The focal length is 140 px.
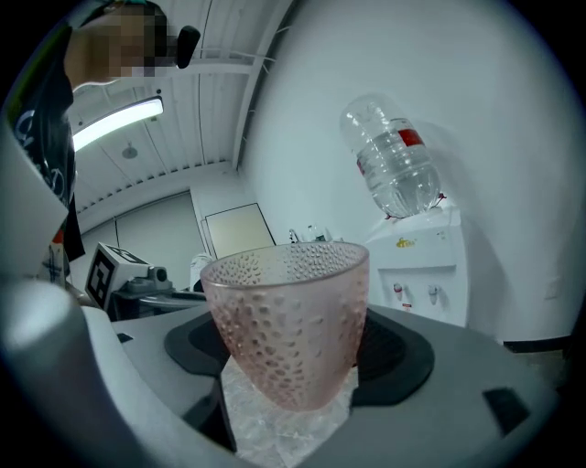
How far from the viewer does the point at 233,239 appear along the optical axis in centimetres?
202.3

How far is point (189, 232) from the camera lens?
2094 mm

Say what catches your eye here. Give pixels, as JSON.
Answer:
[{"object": "dispenser", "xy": [422, 268]}, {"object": "cup", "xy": [287, 318]}]

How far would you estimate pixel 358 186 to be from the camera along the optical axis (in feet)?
2.52

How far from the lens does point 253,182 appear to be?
7.368ft

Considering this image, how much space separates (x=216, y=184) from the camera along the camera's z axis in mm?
2338

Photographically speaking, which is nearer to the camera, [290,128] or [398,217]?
[398,217]

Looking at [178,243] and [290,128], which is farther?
[178,243]

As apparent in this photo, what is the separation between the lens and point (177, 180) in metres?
2.06

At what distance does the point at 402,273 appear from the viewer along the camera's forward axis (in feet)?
1.19

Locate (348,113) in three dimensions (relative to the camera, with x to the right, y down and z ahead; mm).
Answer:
(197, -430, 390)

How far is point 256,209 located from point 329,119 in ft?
5.88

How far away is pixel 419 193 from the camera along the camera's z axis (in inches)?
12.31

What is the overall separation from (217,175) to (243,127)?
1.12 meters

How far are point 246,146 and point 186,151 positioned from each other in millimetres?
1057

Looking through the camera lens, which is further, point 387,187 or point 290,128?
point 290,128

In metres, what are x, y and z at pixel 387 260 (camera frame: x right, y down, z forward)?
(0.302, 0.093, 0.391)

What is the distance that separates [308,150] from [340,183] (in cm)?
41.5
